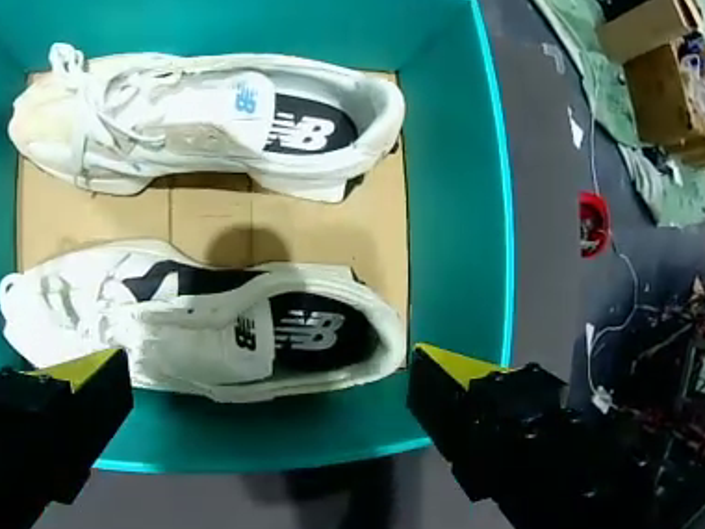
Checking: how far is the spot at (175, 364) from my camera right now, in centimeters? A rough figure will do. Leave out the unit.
21
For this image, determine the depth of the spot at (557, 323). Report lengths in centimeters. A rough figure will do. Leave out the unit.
45
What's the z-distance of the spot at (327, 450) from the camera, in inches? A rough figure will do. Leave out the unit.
8
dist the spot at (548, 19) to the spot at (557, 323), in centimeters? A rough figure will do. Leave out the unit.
172
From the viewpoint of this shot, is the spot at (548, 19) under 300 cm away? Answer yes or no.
Yes.
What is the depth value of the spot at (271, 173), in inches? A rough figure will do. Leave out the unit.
10
